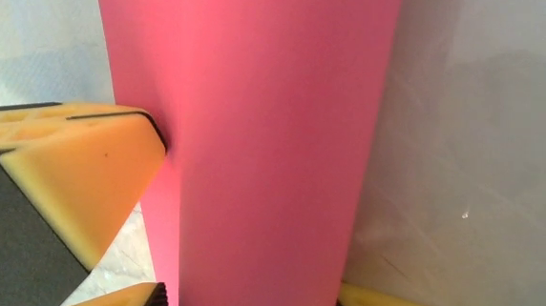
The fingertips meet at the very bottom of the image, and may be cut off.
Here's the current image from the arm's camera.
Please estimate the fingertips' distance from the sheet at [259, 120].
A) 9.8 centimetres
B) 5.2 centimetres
B)
